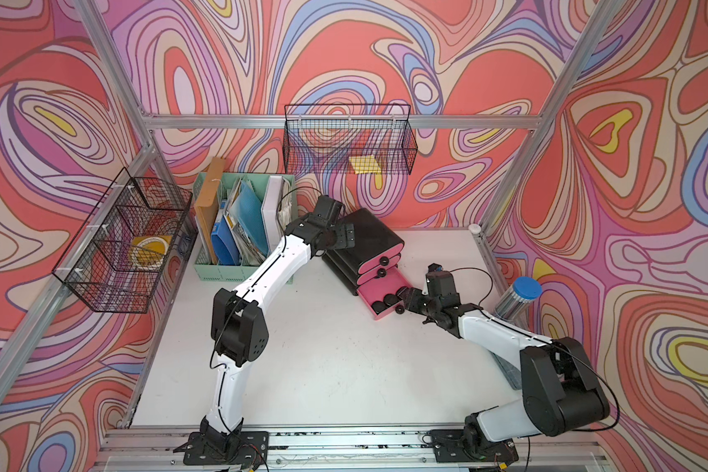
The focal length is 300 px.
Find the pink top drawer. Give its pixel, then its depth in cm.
(384, 260), 92.9 cm
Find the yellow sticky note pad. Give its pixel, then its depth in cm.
(366, 164), 93.0 cm
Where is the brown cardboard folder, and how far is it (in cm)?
(207, 210), 82.3 cm
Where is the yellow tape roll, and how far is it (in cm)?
(148, 252), 71.1 cm
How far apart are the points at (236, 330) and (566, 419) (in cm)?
53.0
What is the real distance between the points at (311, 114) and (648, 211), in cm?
83.3
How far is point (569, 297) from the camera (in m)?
0.827
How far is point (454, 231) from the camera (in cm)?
124.9
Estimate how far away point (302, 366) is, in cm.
88.7
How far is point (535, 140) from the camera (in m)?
0.939
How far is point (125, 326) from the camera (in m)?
0.862
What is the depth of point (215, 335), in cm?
56.8
